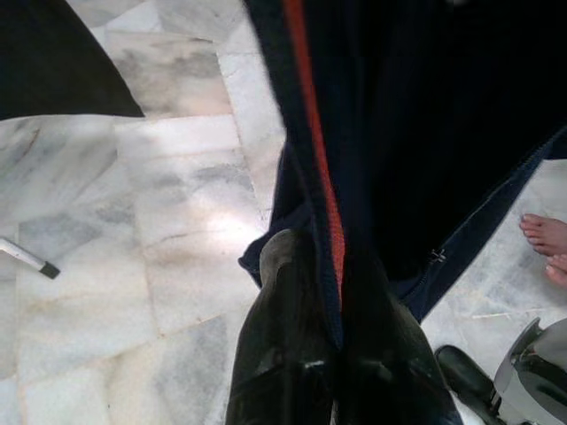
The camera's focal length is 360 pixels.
Input: Given point (553, 393) and point (234, 309), return the one closer to the camera.
Output: point (553, 393)
Input: Tell me how far into the scene point (152, 374) sits, measured from the camera.
Output: about 27.5 inches
Input: Ranking point (246, 347) and point (540, 193) by distance from the camera, which comes out farther?
Output: point (540, 193)
